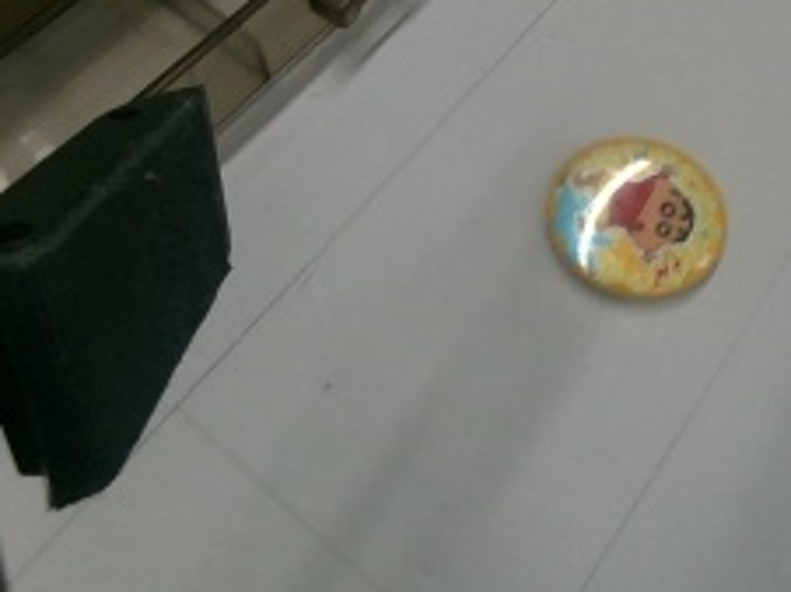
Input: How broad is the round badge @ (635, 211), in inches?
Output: around 1.7 inches
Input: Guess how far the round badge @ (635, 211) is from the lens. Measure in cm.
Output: around 18.5 centimetres
